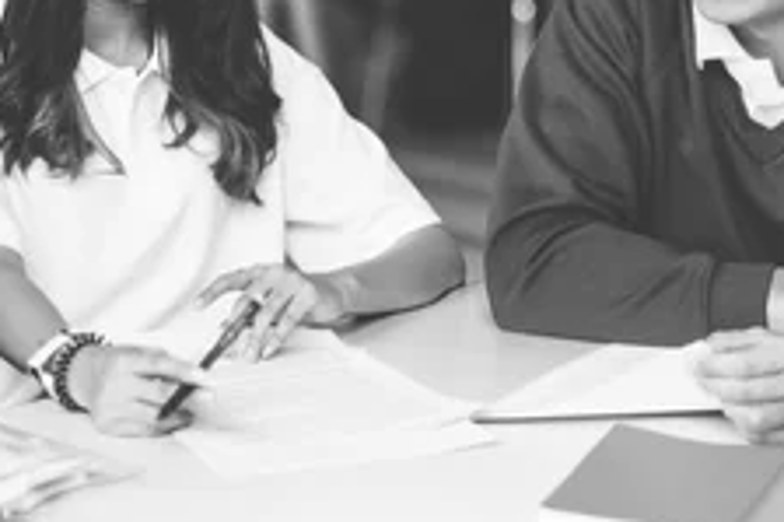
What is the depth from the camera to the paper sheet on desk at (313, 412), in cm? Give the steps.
Opposite edges: (176, 441), (468, 403)
Actual size across the line of sight: about 20.7 cm
Apparent size = sqrt((468 - 176)^2 + (441 - 403)^2) = 294 px
Focal length: about 2520 px
Distance = focal length * actual size / apparent size = 2520 * 20.7 / 294 = 177.4 cm
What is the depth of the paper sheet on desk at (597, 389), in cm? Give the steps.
Opposite edges: (474, 417), (720, 406)
Actual size across the line of sight: about 17.9 cm
Apparent size = sqrt((720 - 474)^2 + (417 - 406)^2) = 246 px
Distance = focal length * actual size / apparent size = 2520 * 17.9 / 246 = 183.4 cm
